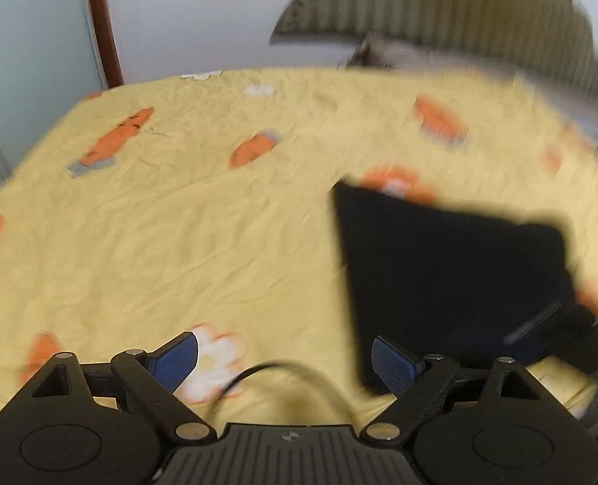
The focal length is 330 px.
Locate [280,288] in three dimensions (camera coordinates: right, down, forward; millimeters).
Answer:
(-16, 40, 274)

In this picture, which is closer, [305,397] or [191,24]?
[305,397]

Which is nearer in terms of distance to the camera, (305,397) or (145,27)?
(305,397)

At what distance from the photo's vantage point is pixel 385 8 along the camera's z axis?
1046 millimetres

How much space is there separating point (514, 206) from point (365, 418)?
34.6 cm

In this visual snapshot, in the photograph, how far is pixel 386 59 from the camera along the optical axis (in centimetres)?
99.1

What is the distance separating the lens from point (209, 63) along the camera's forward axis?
1.231m

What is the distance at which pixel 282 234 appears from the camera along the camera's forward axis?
31.8 cm

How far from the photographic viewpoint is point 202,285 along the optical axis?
0.897 feet

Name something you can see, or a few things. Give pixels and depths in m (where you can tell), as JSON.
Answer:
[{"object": "yellow bedspread", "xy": [163, 231], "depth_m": 0.318}, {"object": "black cable", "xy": [240, 378]}, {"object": "black pants", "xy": [454, 269], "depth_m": 0.269}, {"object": "padded olive headboard", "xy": [445, 18], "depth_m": 1.054}]

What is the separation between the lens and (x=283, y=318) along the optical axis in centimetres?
25.5

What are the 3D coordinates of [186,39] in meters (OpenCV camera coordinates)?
(-0.472, -0.885, 1.133)

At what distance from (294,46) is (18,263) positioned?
1306 mm

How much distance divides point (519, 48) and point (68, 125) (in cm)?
183.9

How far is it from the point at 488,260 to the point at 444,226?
0.057 meters

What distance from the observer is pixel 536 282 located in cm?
25.6

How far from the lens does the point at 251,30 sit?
113.6 centimetres
